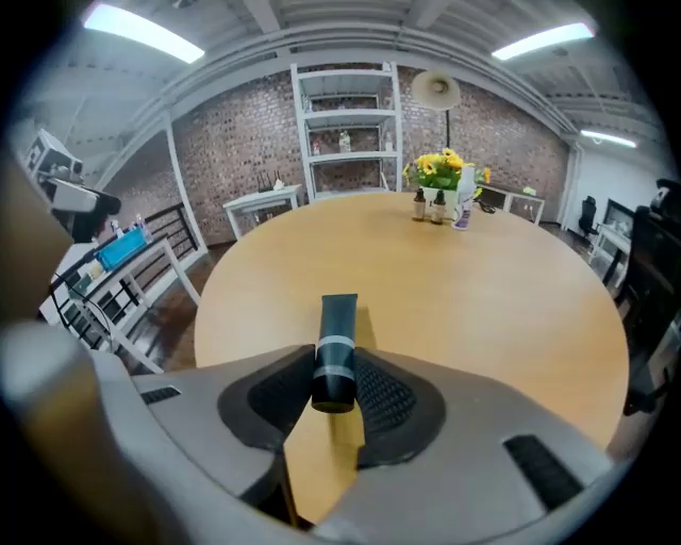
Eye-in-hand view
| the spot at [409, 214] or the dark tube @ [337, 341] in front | the dark tube @ [337, 341] |
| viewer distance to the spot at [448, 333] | 5.2in |
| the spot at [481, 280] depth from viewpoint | 7.2in |
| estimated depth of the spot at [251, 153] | 72.5in |
